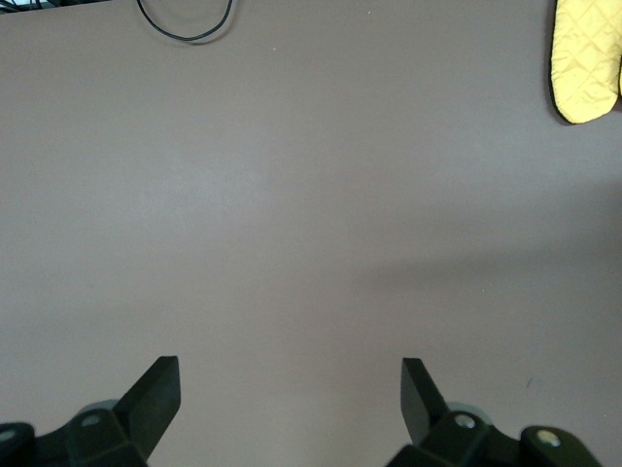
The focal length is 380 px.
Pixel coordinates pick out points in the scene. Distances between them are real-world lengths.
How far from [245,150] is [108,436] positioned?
53.7 cm

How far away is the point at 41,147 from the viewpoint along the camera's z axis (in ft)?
1.987

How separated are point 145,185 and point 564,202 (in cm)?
67.3

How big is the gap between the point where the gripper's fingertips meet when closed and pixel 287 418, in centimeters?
54.0

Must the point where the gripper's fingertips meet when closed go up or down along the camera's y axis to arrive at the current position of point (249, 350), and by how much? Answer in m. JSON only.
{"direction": "down", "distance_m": 0.127}

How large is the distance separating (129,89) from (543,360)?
2.645 ft

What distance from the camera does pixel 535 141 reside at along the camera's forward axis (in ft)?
1.925

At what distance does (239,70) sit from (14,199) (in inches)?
16.85

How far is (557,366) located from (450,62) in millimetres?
524

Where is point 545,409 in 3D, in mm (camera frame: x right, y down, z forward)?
(391, 289, 631)

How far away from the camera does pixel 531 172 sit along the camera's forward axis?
0.592 m

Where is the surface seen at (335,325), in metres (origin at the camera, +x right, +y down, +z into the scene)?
(0.036, 0.145, 0.623)

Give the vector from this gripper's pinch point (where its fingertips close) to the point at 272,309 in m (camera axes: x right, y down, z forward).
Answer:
(-0.058, 0.057, 0.459)

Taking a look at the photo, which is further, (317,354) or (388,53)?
(317,354)

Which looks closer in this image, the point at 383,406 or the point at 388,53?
the point at 388,53

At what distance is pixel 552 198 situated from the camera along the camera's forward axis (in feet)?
1.952

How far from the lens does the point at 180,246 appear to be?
2.022 feet

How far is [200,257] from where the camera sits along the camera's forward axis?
61.7 cm

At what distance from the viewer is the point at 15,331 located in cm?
63.8

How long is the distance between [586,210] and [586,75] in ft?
0.673

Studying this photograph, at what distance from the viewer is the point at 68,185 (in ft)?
2.004

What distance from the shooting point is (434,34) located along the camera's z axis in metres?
0.574

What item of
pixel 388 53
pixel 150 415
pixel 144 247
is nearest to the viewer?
pixel 150 415

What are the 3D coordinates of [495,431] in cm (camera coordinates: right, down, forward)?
(5.2, 5.6, 10.8)

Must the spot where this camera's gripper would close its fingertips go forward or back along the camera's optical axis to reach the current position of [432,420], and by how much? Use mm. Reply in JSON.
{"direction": "back", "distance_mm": 51}

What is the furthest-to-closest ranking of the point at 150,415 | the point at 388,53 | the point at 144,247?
1. the point at 144,247
2. the point at 388,53
3. the point at 150,415

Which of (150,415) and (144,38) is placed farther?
(144,38)
